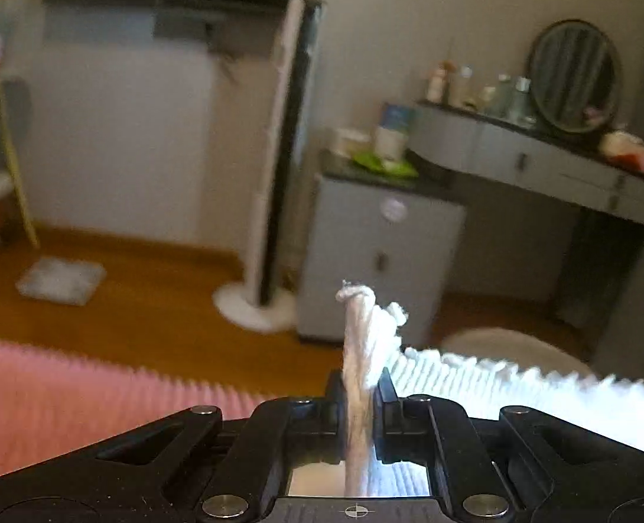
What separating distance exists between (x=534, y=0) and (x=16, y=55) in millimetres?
2012

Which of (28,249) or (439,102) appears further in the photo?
(28,249)

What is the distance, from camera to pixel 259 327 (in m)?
1.366

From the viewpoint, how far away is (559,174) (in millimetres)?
1137

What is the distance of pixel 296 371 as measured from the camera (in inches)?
48.18

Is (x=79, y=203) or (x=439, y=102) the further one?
(x=79, y=203)

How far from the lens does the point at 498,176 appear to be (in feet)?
3.719

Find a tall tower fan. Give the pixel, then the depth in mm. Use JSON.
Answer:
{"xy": [282, 146], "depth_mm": 1250}

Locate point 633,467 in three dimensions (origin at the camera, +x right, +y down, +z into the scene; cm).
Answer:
(5.5, 3.7, 5.8)

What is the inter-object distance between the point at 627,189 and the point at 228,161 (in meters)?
1.391

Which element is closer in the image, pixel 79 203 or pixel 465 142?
pixel 465 142

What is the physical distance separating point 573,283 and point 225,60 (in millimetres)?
1651

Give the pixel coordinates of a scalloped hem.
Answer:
[559,401]

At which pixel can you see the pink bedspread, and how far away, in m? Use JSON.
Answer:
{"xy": [28, 412], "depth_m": 0.273}

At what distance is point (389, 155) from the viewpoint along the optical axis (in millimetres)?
1376

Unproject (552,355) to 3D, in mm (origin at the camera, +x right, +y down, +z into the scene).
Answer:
(849, 349, 1449)

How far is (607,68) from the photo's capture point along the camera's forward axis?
132.5 cm

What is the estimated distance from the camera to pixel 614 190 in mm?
1162

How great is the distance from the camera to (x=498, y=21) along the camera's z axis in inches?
50.70

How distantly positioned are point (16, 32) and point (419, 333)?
1927 mm
